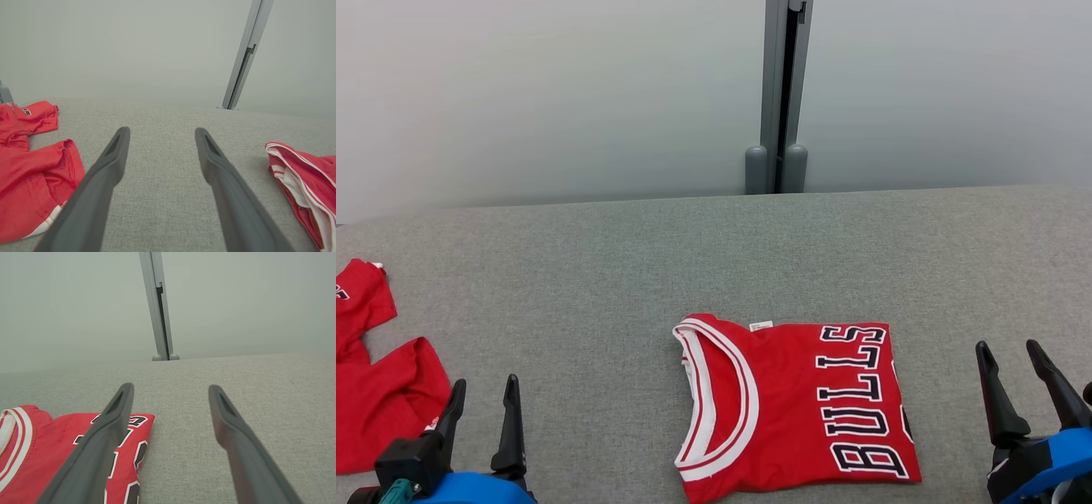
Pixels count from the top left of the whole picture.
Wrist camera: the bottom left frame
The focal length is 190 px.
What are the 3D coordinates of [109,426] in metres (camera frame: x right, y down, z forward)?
(-0.024, 0.020, 0.077)

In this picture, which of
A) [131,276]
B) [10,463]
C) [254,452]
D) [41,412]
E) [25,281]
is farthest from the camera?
[25,281]

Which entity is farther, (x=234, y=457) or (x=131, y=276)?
(x=131, y=276)

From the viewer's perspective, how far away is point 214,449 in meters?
0.228

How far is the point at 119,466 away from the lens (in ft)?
0.638

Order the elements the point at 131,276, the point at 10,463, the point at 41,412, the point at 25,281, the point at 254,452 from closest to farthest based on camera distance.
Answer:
the point at 254,452
the point at 10,463
the point at 41,412
the point at 131,276
the point at 25,281

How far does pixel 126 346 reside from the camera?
2.500 feet

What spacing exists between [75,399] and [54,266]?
0.545m

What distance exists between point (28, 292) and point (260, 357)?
820 millimetres

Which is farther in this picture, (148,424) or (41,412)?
(41,412)

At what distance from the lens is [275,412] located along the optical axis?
26.6 centimetres

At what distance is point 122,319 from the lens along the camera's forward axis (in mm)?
706

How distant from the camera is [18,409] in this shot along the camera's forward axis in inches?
10.86

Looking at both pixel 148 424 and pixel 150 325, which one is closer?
pixel 148 424

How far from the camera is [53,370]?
0.511 meters

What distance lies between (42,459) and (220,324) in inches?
24.36

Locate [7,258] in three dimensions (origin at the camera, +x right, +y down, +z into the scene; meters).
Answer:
(-0.553, -0.412, 0.643)

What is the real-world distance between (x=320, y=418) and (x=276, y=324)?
0.477m

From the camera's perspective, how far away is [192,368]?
0.406 m

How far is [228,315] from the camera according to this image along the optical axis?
2.102ft

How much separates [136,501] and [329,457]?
0.707 ft

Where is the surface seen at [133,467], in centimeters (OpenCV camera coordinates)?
(-3.5, 9.3, 19.6)

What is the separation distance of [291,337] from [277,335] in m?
0.053
